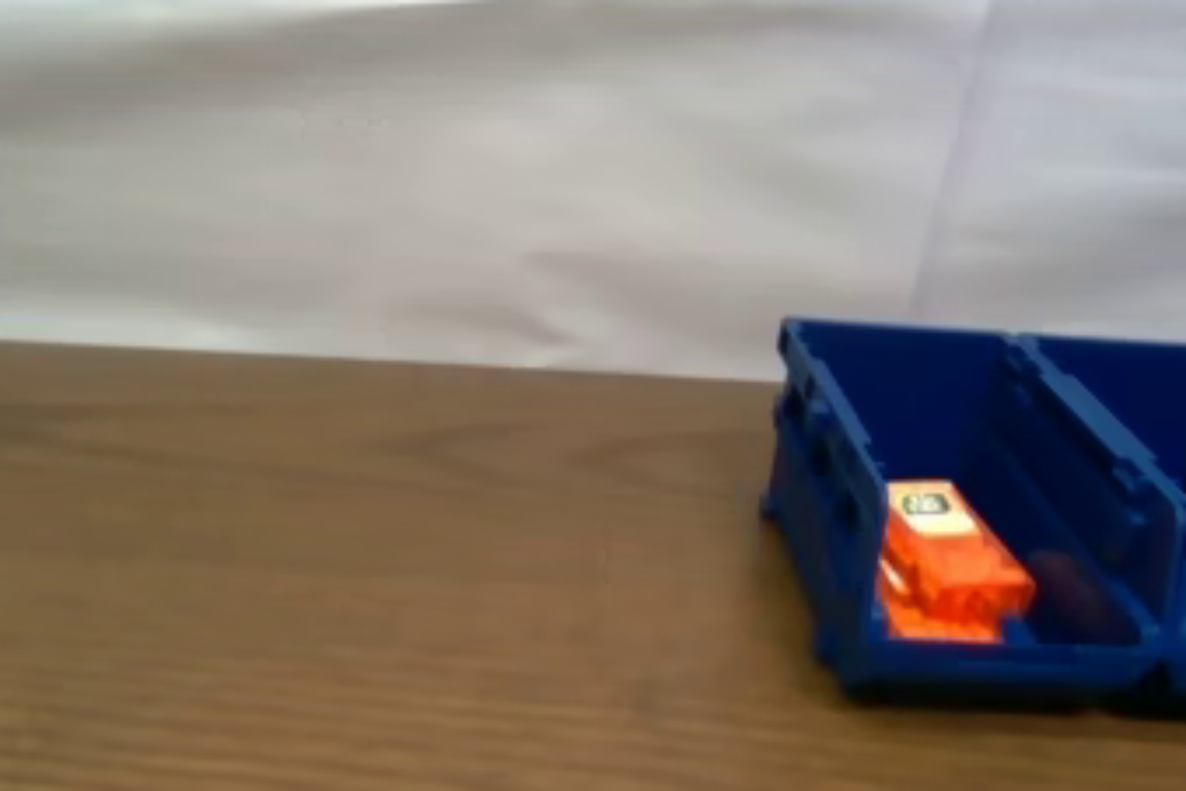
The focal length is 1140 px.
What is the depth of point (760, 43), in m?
0.52
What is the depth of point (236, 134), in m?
0.56
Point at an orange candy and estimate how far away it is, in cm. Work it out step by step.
Pixel: (956, 586)
Edge pixels: (883, 556), (1019, 565)
Span in pixels = √((1019 − 883)² + (565 − 556)²) = 136 px
Physical span ≈ 4.5 cm
Depth = focal length × physical span / span in pixels = 1140 × 4.5 / 136 = 37.7 cm
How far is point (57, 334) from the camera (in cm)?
61.5
